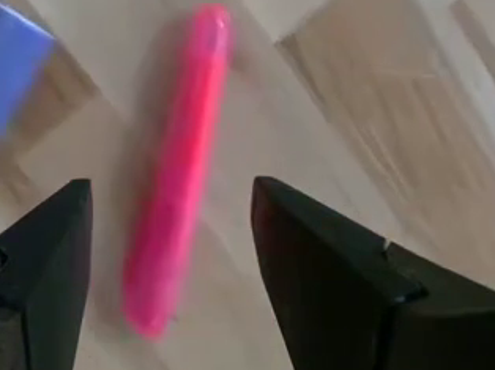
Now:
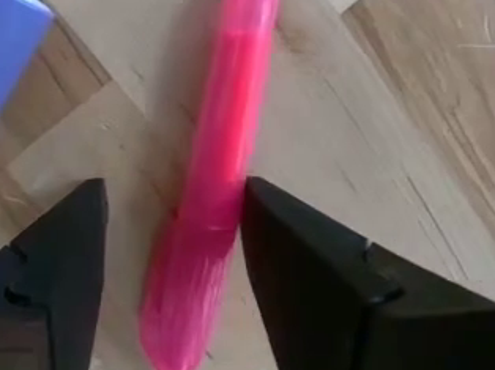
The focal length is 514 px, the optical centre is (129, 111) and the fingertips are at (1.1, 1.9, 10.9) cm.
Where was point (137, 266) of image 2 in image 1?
[118, 242]
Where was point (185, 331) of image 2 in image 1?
[154, 288]
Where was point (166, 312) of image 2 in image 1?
[142, 278]
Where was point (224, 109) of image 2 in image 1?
[190, 115]
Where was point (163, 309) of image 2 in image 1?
[139, 276]
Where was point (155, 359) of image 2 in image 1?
[130, 316]
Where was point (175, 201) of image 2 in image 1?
[149, 188]
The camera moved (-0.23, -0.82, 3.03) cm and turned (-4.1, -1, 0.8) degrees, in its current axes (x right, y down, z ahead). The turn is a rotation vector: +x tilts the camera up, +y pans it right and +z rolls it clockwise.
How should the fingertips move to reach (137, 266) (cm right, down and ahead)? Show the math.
Match in image 1: (118, 242)
Lens distortion: small
Corrected for the turn = (118, 242) rotated by (4.1, 1, -0.8) degrees = (129, 204)
Disparity in y = 204 − 266 = -62 px
Pixels from centre = 204 − 111 = 93 px
Depth = (focal length × move down − pixels from centre × move ahead) / disparity = (514 × (-0.82) − 93 × 3.03) / (-62) = (-421.48 − 281.79) / (-62) = -703.27 / (-62) = 11.3 cm
Right of the camera = (x − centre x) × depth / focal length = (137 − 129) × 11.3 / 514 = 0.2 cm
Down from the camera = (y − centre y) × depth / focal length = (266 − 111) × 11.3 / 514 = 3.4 cm
From the fingertips = (right, down, depth) − fingertips = (0.2, 3.4, 11.3) − (1.1, 1.9, 10.9) = (-0.9, 1.5, 0.4) cm
Between the fingers? maybe
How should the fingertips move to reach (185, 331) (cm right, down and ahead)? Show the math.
Match in image 1: (154, 288)
Lens distortion: small
Corrected for the turn = (154, 288) rotated by (4.1, 1, -0.8) degrees = (165, 248)
Disparity in y = 248 − 331 = -83 px
Pixels from centre = 248 − 111 = 137 px
Depth = (focal length × move down − pixels from centre × move ahead) / disparity = (514 × (-0.82) − 137 × 3.03) / (-83) = (-421.48 − 415.11) / (-83) = -836.59 / (-83) = 10.1 cm
Right of the camera = (x − centre x) × depth / focal length = (185 − 129) × 10.1 / 514 = 1.1 cm
Down from the camera = (y − centre y) × depth / focal length = (331 − 111) × 10.1 / 514 = 4.3 cm
From the fingertips = (right, down, depth) − fingertips = (1.1, 4.3, 10.1) − (1.1, 1.9, 10.9) = (0.0, 2.4, -0.8) cm
Between the fingers? no
